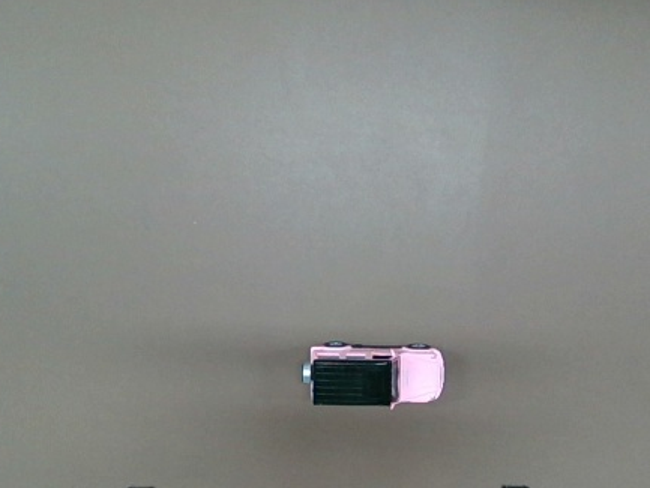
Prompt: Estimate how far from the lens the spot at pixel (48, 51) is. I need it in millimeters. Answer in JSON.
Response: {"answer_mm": 574}

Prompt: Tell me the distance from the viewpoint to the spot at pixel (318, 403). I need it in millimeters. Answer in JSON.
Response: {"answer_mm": 515}

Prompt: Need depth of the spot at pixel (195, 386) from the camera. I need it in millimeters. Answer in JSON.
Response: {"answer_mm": 574}

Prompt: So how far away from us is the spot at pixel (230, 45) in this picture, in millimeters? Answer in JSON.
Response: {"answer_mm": 560}

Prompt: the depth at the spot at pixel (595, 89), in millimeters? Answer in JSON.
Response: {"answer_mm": 534}

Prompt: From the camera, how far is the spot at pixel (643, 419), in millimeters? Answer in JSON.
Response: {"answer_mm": 540}

